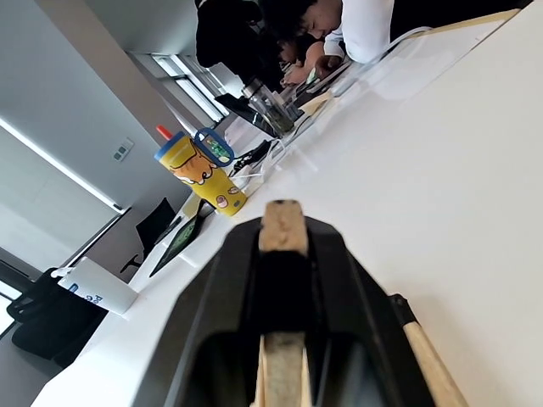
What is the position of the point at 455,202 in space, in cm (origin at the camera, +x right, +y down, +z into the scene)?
(13.0, -1.0, 18.8)

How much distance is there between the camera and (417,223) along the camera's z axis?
0.653ft

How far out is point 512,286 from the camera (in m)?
0.128

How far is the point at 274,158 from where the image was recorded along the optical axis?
2.299 ft

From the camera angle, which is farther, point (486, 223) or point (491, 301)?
point (486, 223)

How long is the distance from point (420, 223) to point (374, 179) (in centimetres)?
9.7

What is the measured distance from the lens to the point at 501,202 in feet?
0.534

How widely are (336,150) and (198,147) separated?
0.307 m

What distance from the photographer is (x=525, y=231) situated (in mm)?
141

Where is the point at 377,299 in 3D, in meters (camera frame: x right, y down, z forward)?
(0.025, 0.021, 0.064)

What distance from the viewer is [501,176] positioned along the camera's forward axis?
17.5 cm

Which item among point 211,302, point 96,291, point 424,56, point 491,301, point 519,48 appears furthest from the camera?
point 96,291

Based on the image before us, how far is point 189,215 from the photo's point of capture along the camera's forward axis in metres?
0.996

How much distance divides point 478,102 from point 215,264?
0.301 m

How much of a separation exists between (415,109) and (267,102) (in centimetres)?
51.5

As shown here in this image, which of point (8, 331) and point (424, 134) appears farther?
point (8, 331)

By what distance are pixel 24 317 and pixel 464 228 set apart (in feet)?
6.734

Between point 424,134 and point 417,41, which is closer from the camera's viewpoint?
point 424,134

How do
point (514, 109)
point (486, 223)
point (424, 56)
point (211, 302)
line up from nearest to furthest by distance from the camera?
point (211, 302)
point (486, 223)
point (514, 109)
point (424, 56)

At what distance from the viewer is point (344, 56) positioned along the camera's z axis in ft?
3.287

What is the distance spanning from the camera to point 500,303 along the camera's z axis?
128mm

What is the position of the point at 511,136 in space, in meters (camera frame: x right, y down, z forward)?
(0.176, -0.059, 0.192)

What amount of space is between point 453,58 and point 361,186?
239 millimetres
